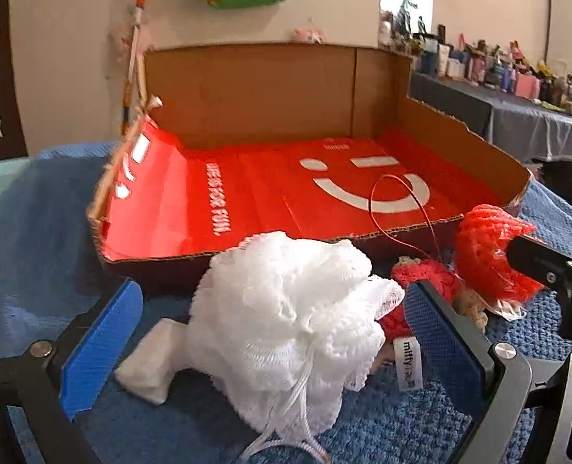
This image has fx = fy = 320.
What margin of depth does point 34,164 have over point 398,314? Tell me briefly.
The distance from the camera to point 34,164 exceeds that to point 398,314 by 7.2 inches.

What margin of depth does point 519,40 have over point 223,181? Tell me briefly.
The distance from the camera to point 519,40 exceeds that to point 223,181 by 36.9 inches.

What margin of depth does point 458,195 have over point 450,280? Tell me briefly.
The distance from the camera to point 458,195 exceeds that to point 450,280 by 5.5 inches.

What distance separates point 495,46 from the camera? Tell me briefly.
In camera coordinates, point 495,46 has a depth of 45.8 inches.

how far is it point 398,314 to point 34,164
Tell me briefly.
Point 34,164 lies at a distance from point 398,314 of about 18.3 inches.

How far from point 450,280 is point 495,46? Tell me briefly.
distance from point 495,46 to point 450,280 is roughly 66.3 inches

